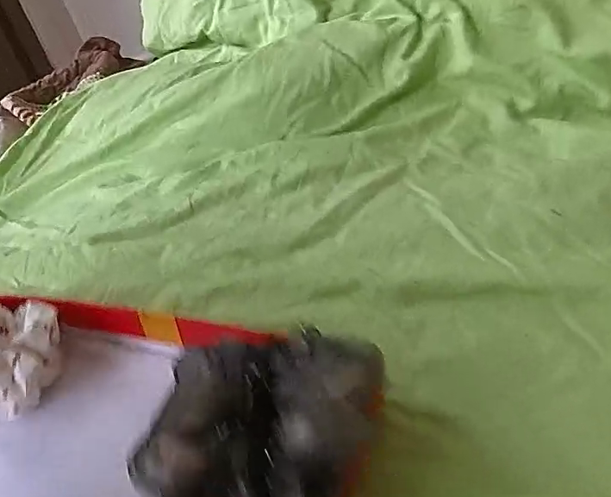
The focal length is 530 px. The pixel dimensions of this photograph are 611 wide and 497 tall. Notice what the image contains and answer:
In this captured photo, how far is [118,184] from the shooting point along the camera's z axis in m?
0.442

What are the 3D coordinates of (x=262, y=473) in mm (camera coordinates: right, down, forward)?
(-16, 81, 179)

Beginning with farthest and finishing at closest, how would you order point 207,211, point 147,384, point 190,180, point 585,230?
1. point 190,180
2. point 207,211
3. point 585,230
4. point 147,384

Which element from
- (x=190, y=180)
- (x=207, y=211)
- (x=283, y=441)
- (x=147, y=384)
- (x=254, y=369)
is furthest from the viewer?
(x=190, y=180)

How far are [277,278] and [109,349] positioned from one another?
0.108 m

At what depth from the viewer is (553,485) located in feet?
0.611

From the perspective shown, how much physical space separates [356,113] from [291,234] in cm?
15.0

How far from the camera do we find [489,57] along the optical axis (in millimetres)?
411

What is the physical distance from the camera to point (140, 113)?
19.10 inches

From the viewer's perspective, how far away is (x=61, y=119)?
21.23 inches

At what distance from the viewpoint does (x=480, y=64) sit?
417mm

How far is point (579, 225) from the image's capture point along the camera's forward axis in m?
0.297

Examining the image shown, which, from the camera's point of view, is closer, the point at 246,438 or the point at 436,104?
the point at 246,438

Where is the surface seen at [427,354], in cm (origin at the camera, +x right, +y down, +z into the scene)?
(6.0, 5.0, 25.2)

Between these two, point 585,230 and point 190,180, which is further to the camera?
point 190,180

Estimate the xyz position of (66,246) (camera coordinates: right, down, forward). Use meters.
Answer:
(-0.182, -0.009, 0.381)

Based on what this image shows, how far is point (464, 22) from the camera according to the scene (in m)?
0.412

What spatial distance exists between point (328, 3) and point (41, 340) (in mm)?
409

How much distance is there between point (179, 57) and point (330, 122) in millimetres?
231

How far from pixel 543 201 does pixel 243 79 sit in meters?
0.267

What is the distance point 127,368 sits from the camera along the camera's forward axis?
0.900 feet

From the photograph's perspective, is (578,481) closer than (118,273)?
Yes

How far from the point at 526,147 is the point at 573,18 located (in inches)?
5.14
